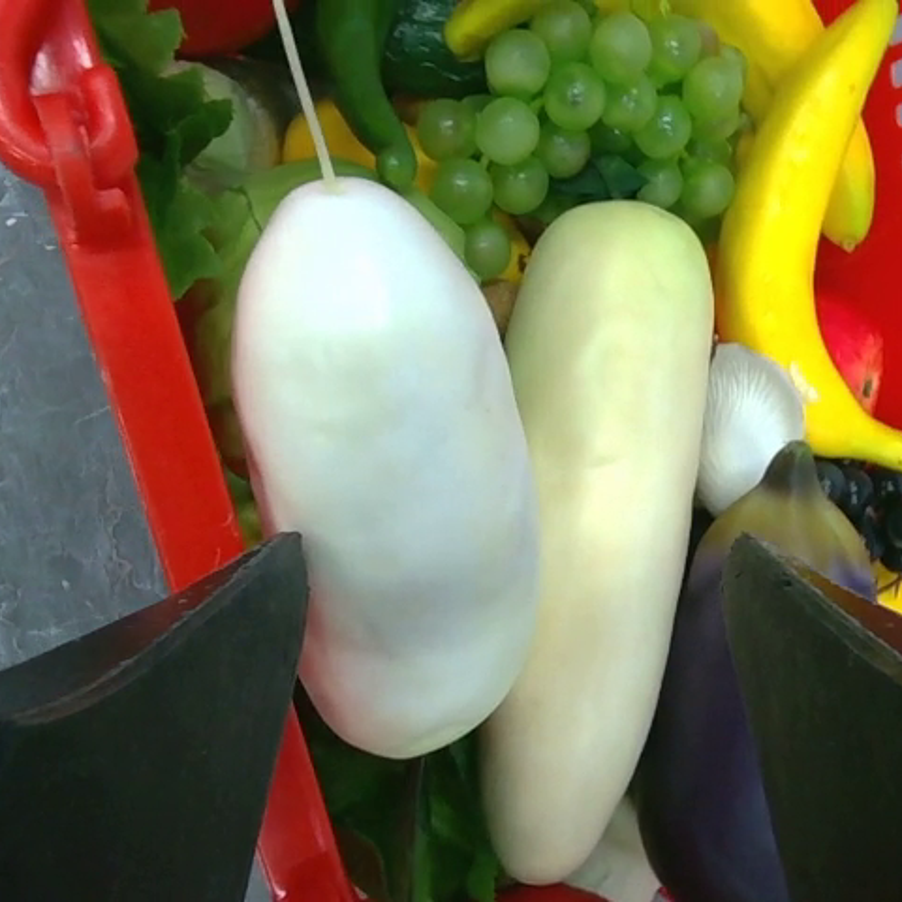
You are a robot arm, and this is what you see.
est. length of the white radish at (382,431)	4.4 inches.
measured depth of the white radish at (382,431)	5.6 inches.
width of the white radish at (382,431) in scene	2.0 inches.
